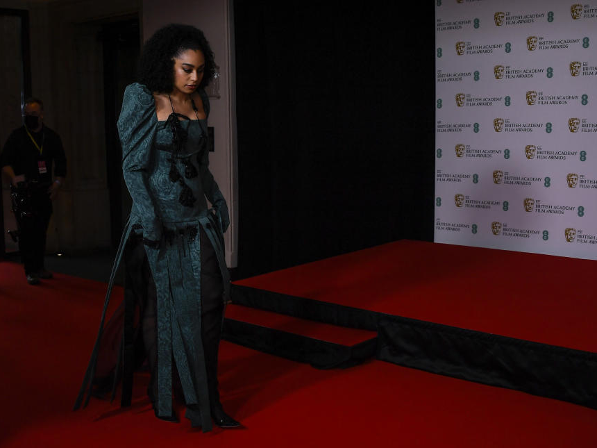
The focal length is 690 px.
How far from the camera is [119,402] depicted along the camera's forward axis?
297 centimetres

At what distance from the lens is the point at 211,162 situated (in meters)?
5.71

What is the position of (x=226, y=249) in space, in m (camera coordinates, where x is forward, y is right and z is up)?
(5.67, -0.59, -0.21)

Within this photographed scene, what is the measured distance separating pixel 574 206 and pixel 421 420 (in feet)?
7.76

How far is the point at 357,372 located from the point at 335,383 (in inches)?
7.1

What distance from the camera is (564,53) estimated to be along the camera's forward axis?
4.45 metres

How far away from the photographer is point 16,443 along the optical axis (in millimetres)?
2628

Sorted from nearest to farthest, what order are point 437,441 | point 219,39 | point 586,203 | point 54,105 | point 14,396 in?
point 437,441, point 14,396, point 586,203, point 219,39, point 54,105

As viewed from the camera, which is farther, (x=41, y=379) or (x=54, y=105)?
(x=54, y=105)

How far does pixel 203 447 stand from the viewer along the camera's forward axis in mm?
2544

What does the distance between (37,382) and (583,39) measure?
3764 millimetres

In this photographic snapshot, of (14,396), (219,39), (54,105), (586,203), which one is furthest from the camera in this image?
(54,105)

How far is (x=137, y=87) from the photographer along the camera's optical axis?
8.56ft

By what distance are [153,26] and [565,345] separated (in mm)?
4661

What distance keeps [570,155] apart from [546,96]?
0.43 metres

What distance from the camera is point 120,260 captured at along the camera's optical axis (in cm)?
276

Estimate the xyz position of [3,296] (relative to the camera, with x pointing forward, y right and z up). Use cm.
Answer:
(514, -220, -54)

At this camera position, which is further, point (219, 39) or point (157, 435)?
point (219, 39)

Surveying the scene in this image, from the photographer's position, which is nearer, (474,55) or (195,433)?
(195,433)

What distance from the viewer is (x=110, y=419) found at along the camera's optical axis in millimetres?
2805

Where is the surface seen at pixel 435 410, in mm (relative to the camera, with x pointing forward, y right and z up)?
(2859, 571, -774)

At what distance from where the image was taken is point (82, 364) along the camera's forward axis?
11.7 feet

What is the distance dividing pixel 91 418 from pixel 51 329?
1537mm
